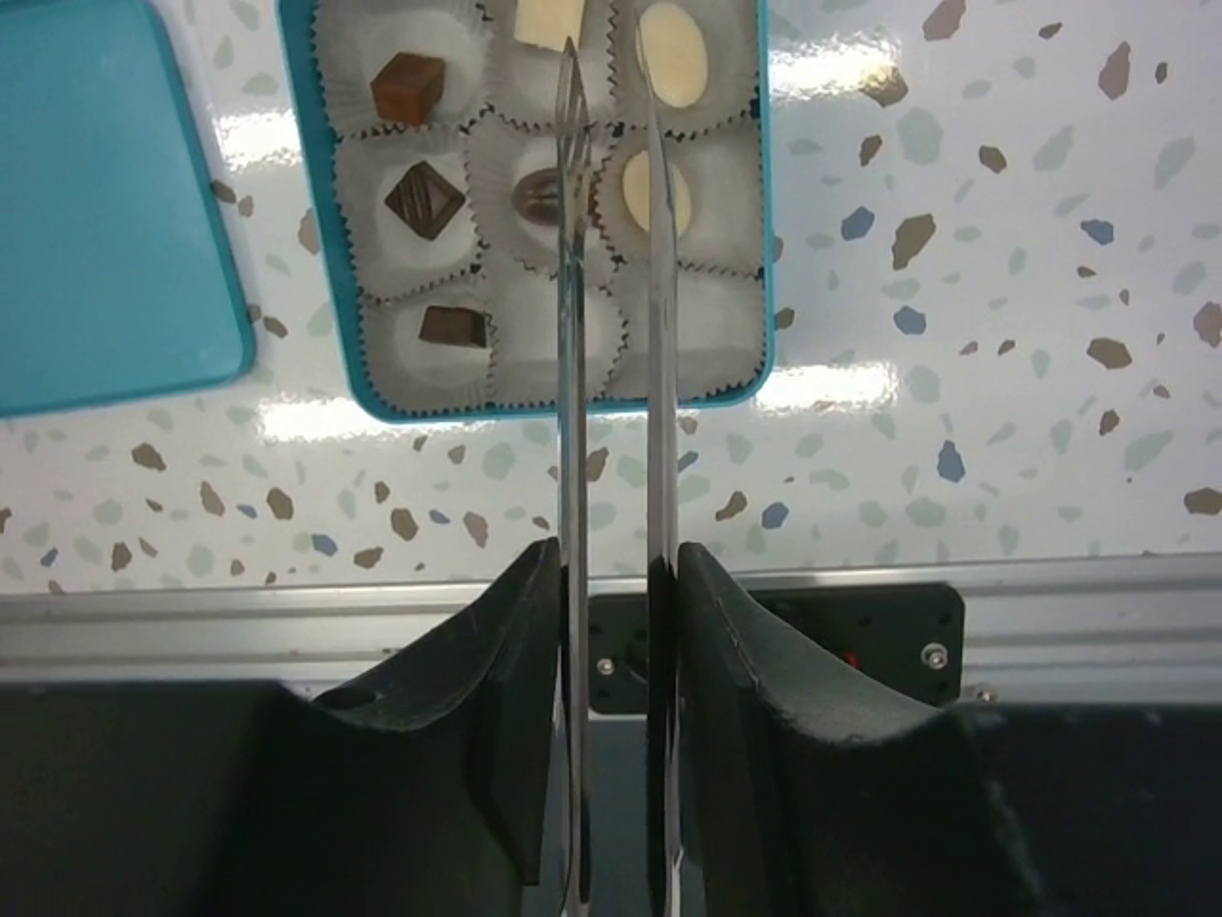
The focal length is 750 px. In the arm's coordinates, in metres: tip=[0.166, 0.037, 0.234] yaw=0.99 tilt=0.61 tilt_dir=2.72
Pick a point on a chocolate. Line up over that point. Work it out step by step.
Chocolate: pixel (426, 201)
Spot straight below the gripper: (672, 387)
Error right in the picture: about -0.114 m
Error up in the picture: about 0.083 m
Picture right, in the arm's axes = (cos(yaw), sin(yaw)) = (cos(0.99), sin(0.99)) = (0.549, 0.836)
Picture up, in the arm's axes = (-sin(yaw), cos(yaw)) = (-0.836, 0.549)
Move = error right * picture right + error up * picture up = -0.114 * (0.549, 0.836) + 0.083 * (-0.836, 0.549) = (-0.132, -0.050) m
Target = tip + move = (0.166, 0.037) + (-0.132, -0.050) = (0.034, -0.013) m
Distance to move = sqrt((-0.132)^2 + (-0.050)^2) = 0.141 m
Already lined up (within 0.02 m)? 0.141 >= 0.02, so no
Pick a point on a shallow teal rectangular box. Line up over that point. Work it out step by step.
Shallow teal rectangular box: pixel (319, 142)
Spot straight below the gripper: (672, 387)
Error right in the picture: about -0.148 m
Error up in the picture: about 0.105 m
Picture right, in the arm's axes = (cos(yaw), sin(yaw)) = (cos(0.99), sin(0.99)) = (0.549, 0.836)
Picture up, in the arm's axes = (-sin(yaw), cos(yaw)) = (-0.836, 0.549)
Move = error right * picture right + error up * picture up = -0.148 * (0.549, 0.836) + 0.105 * (-0.836, 0.549) = (-0.169, -0.066) m
Target = tip + move = (0.166, 0.037) + (-0.169, -0.066) = (-0.003, -0.029) m
Distance to move = sqrt((-0.169)^2 + (-0.066)^2) = 0.181 m
Already lined up (within 0.02 m)? 0.181 >= 0.02, so no
